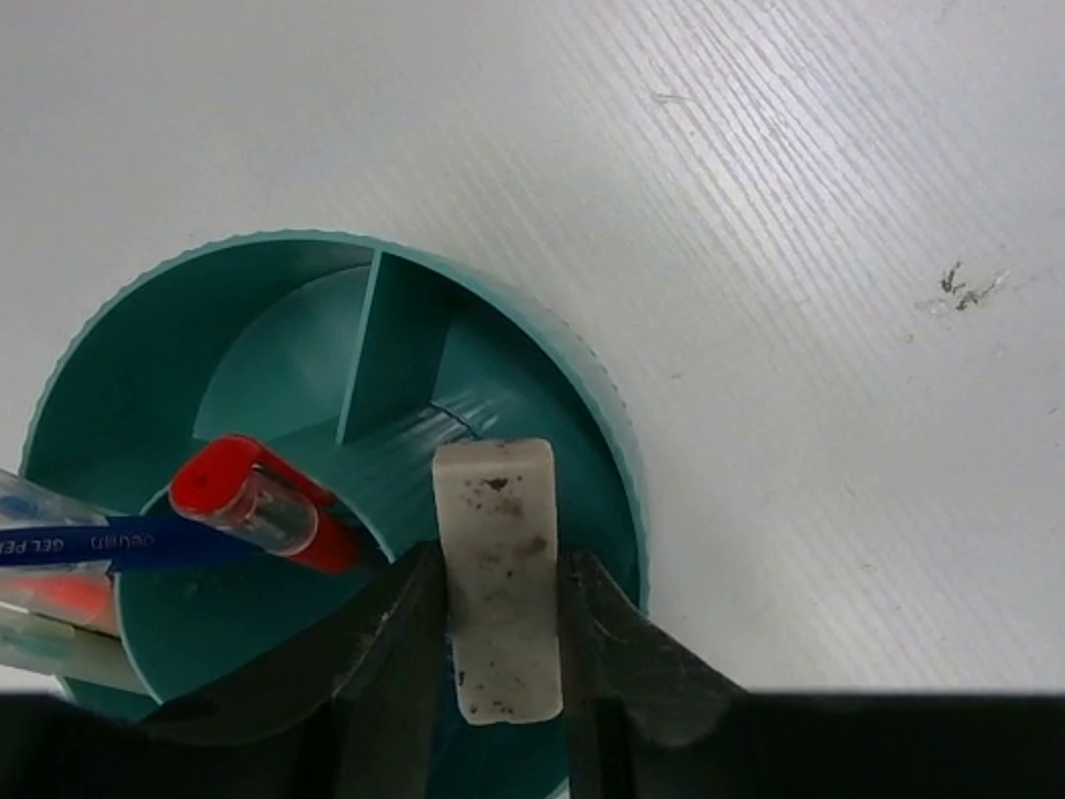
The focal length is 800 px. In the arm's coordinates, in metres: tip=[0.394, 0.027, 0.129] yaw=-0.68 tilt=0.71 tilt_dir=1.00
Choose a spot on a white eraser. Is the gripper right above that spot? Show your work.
White eraser: at (492, 486)
Where the gripper would land: (498, 560)
Offset right in the image ≈ 0.001 m
Offset up in the image ≈ 0.016 m
Image right, in the arm's axes = (cos(yaw), sin(yaw)) = (cos(-0.68), sin(-0.68)) = (0.778, -0.629)
Image up, in the arm's axes = (-sin(yaw), cos(yaw)) = (0.629, 0.778)
Move = offset right × image right + offset up × image up = 0.001 × (0.778, -0.629) + 0.016 × (0.629, 0.778) = (0.011, 0.012) m
Goal = tip + move = (0.394, 0.027) + (0.011, 0.012) = (0.405, 0.039) m
Distance to move = √(0.011² + 0.012²) = 0.016 m
Lined up (within 0.02 m)? 0.016 < 0.02, so yes
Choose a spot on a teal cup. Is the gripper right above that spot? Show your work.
Teal cup: at (452, 350)
Where the gripper would land: (498, 560)
Offset right in the image ≈ -0.025 m
Offset up in the image ≈ 0.036 m
Image right, in the arm's axes = (cos(yaw), sin(yaw)) = (cos(-0.68), sin(-0.68)) = (0.778, -0.629)
Image up, in the arm's axes = (-sin(yaw), cos(yaw)) = (0.629, 0.778)
Move = offset right × image right + offset up × image up = -0.025 × (0.778, -0.629) + 0.036 × (0.629, 0.778) = (0.003, 0.044) m
Goal = tip + move = (0.394, 0.027) + (0.003, 0.044) = (0.397, 0.071) m
Distance to move = √(0.003² + 0.044²) = 0.044 m
Lined up (within 0.02 m)? 0.044 ≥ 0.02, so no
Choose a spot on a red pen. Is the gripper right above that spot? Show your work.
Red pen: at (236, 486)
Where the gripper would land: (498, 560)
Offset right in the image ≈ -0.030 m
Offset up in the image ≈ 0.021 m
Image right, in the arm's axes = (cos(yaw), sin(yaw)) = (cos(-0.68), sin(-0.68)) = (0.778, -0.629)
Image up, in the arm's axes = (-sin(yaw), cos(yaw)) = (0.629, 0.778)
Move = offset right × image right + offset up × image up = -0.030 × (0.778, -0.629) + 0.021 × (0.629, 0.778) = (-0.010, 0.035) m
Goal = tip + move = (0.394, 0.027) + (-0.010, 0.035) = (0.384, 0.062) m
Distance to move = √((-0.010)² + 0.035²) = 0.036 m
Lined up (within 0.02 m)? 0.036 ≥ 0.02, so no
